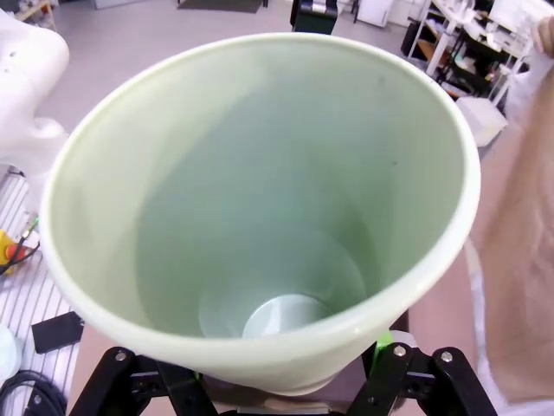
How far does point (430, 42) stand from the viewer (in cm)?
245.9

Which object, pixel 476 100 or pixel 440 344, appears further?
pixel 476 100

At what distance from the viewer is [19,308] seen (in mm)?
478

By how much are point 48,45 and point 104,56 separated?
2.482 m

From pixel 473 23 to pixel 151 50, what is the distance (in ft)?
8.810

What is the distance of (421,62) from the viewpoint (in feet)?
8.476

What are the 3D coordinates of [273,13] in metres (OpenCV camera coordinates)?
(-0.054, -2.177, 2.867)

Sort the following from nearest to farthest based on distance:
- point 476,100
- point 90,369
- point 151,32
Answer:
point 90,369
point 476,100
point 151,32

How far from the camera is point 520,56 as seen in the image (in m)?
1.754

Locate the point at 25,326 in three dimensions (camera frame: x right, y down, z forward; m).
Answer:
(-0.514, 0.222, 0.461)

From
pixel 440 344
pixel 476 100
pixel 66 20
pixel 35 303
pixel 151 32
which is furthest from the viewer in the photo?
pixel 66 20

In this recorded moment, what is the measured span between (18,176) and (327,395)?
0.883 meters

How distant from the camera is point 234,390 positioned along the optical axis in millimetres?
342

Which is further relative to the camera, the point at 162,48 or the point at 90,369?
the point at 162,48

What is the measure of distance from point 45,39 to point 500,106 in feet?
10.024

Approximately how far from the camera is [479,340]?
1.357ft

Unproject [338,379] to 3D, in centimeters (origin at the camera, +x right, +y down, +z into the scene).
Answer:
(7.9, 21.0, 36.5)

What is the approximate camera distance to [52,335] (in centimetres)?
45.6

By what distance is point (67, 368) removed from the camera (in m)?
0.443

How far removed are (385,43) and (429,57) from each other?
653mm

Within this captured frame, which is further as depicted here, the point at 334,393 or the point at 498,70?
the point at 498,70

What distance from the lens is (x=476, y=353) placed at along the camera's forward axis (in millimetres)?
401

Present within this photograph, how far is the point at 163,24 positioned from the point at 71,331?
10.089 ft
